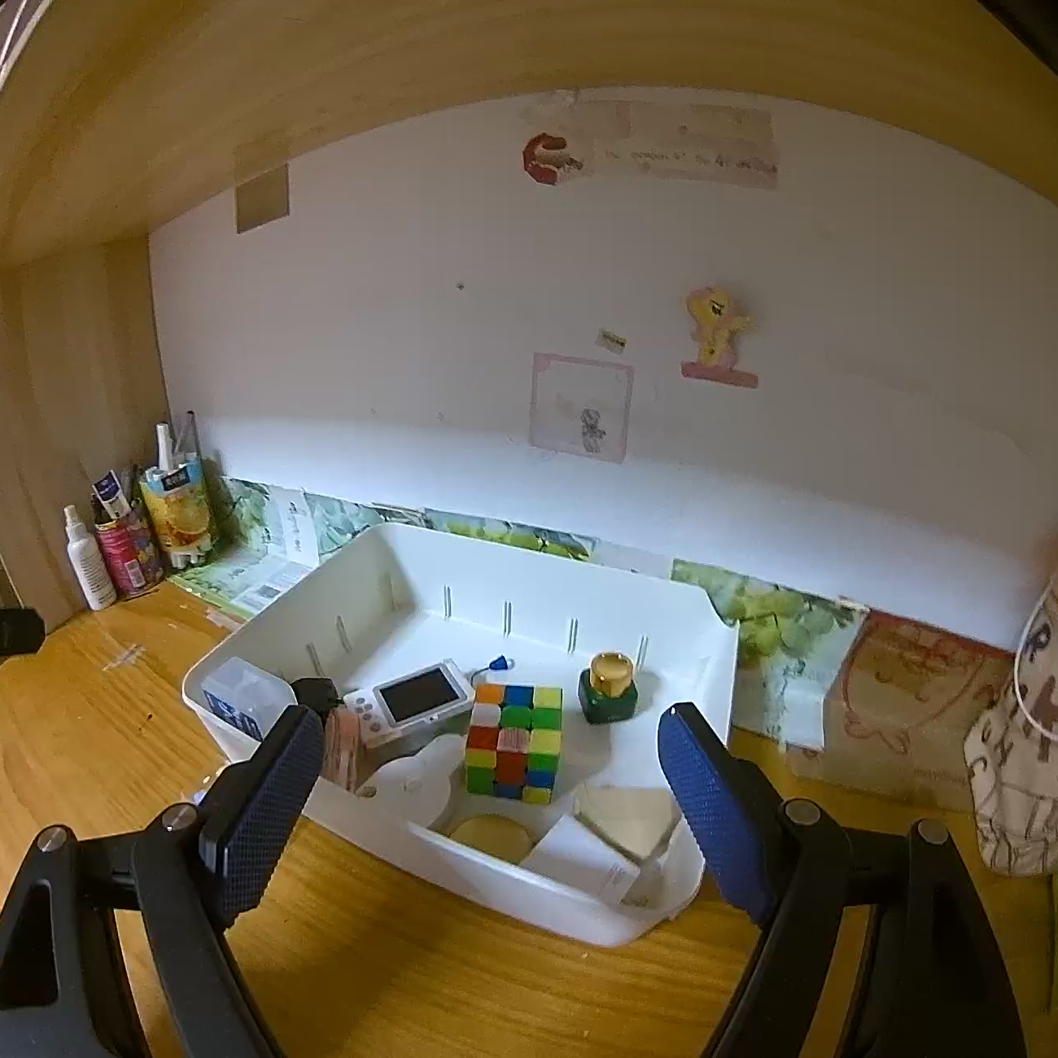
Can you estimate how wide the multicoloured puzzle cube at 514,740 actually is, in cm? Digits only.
5.3

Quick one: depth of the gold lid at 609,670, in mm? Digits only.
343

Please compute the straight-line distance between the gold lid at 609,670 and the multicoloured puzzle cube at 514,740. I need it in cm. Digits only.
9.8

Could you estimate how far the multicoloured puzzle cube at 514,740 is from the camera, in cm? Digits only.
28.0

